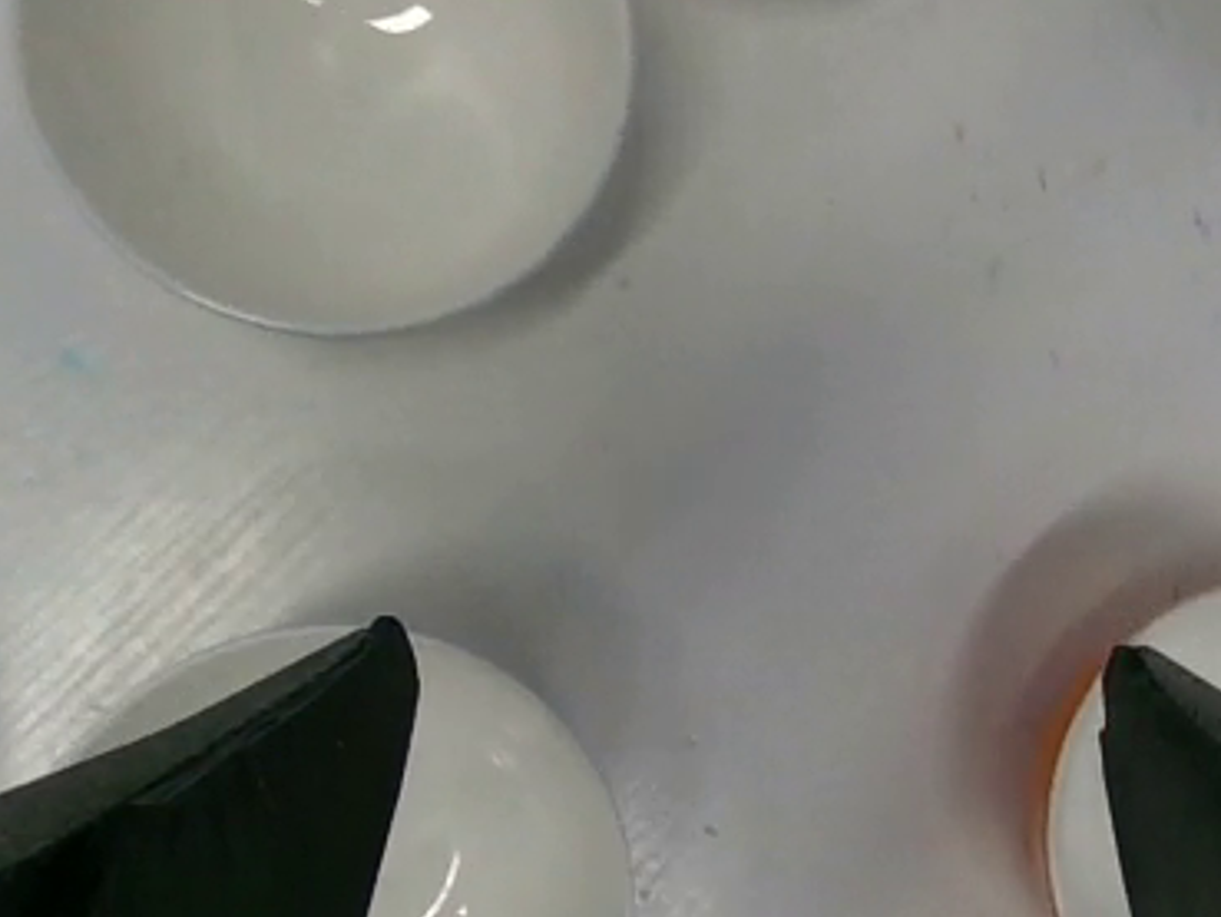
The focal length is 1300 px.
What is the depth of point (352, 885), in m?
0.13
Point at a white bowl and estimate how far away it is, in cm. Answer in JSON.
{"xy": [329, 34], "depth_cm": 28.8}
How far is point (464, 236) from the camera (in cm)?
29.1
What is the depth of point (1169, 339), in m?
0.37
